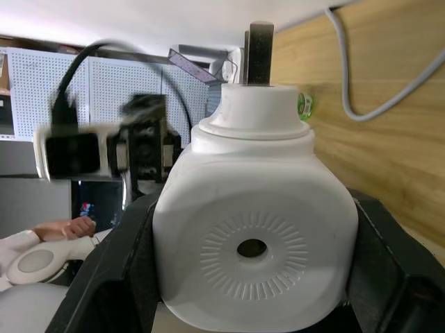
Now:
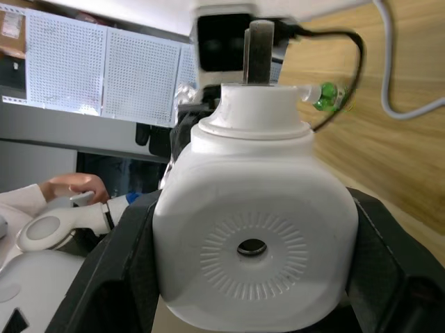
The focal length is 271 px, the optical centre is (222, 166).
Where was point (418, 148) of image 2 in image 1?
[379, 147]
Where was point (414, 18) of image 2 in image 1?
[361, 26]
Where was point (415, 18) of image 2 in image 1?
[362, 26]
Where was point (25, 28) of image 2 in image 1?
[7, 65]
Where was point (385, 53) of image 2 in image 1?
[342, 60]
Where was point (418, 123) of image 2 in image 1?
[377, 123]
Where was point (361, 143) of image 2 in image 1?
[331, 146]
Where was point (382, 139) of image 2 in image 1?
[348, 141]
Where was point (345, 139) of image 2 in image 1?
[317, 144]
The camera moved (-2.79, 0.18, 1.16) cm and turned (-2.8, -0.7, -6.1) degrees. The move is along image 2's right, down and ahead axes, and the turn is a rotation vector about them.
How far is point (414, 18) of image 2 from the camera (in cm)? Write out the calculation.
Same point in image 1: (361, 26)
Lens distortion: too large to triangulate
Estimated depth ≈ 31.2 cm
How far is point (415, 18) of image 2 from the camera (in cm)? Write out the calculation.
Same point in image 1: (362, 26)
Lens distortion: small
Without the rotation = (362, 26) rotated by (2.8, 0.7, 6.1) degrees = (385, 24)
Disparity in x = 385 - 415 = -30 px
Pixels from centre = 385 - 222 = 163 px
Depth = (focal length * move right - pixels from centre * move ahead) / disparity = (271 * (-2.79) - 163 * 1.16) / (-30) = (-756.09 - 189.08) / (-30) = -945.17 / (-30) = 31.5 cm
